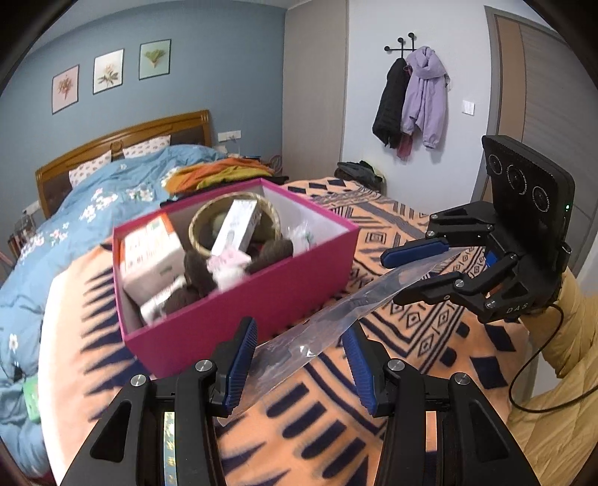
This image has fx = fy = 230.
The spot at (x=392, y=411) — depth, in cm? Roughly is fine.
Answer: 6 cm
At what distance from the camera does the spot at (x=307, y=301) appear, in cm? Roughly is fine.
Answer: 29 cm
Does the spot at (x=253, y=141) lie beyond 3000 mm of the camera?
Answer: no
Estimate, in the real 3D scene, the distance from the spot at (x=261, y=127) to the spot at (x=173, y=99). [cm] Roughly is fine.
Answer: 102 cm
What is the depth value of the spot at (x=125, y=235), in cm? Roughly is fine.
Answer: 28 cm
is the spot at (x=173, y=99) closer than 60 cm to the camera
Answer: no
